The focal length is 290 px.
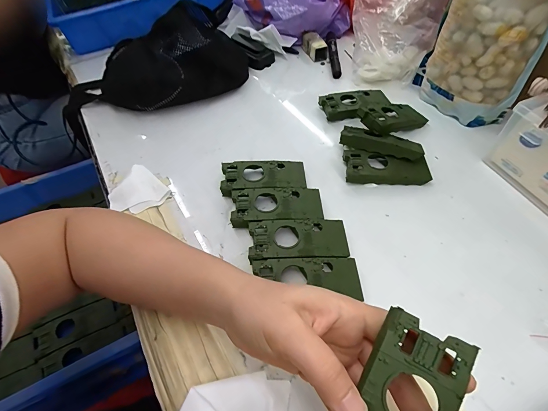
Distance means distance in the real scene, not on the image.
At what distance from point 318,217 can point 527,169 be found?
0.829 ft

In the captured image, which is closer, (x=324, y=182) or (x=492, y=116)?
(x=324, y=182)

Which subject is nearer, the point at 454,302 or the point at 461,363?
the point at 461,363

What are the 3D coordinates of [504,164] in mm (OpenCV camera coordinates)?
(287, -50, 365)

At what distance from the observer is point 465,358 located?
155mm

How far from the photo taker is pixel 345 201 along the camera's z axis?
1.163ft

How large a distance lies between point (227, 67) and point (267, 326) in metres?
0.46

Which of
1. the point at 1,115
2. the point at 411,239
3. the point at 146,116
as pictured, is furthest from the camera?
the point at 1,115

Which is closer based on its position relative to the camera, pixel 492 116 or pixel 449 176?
pixel 449 176

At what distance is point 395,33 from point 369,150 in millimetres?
261

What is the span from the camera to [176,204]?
0.37 m

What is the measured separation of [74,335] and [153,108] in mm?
358

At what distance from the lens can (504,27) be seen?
0.34 meters

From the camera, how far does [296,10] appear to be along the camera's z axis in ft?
1.69

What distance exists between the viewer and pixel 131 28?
2.084ft

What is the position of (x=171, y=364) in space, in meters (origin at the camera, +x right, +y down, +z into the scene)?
(-0.089, 0.139, 0.255)

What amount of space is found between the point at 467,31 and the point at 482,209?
22.8 centimetres

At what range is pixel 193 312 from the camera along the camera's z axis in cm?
23.7

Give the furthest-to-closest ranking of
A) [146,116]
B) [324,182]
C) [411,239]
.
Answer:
[146,116] → [324,182] → [411,239]

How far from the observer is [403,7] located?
1.681ft

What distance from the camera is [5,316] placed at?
209mm

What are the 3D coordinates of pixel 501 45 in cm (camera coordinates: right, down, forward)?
(27.2, -19.1, 35.0)

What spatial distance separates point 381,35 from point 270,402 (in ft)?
1.81
